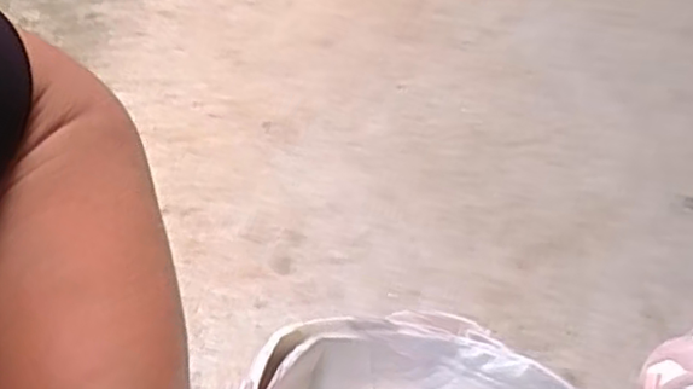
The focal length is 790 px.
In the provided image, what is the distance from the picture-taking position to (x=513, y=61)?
4.156 feet

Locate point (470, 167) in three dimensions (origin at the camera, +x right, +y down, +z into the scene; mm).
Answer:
(165, -35, 1102)

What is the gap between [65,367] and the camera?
8.14 inches

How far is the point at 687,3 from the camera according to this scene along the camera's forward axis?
53.42 inches

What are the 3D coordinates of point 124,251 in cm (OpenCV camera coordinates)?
(-6.9, 1.8, 23.8)

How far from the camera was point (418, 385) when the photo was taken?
0.53 meters

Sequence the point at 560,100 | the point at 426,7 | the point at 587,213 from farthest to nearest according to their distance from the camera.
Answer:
the point at 426,7
the point at 560,100
the point at 587,213

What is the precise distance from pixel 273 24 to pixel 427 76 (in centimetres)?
29.5

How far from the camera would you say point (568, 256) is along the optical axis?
1.00 m

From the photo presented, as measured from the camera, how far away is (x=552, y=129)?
1.15 meters

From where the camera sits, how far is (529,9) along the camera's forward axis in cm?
137.6

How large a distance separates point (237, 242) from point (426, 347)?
1.766 feet

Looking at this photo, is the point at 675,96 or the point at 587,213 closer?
the point at 587,213

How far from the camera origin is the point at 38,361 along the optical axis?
208 millimetres

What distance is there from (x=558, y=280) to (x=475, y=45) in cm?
48.4

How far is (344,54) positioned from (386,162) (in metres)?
0.26

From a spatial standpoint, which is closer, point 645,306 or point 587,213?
point 645,306

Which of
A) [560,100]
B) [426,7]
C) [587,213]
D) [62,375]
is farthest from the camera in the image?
[426,7]

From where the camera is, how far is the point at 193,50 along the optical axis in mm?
1359

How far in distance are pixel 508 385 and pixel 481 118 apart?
0.72 metres

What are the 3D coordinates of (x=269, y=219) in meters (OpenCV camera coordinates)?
(-0.103, 0.034, 1.042)

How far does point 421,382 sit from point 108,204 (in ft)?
1.09

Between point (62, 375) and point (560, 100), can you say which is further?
point (560, 100)
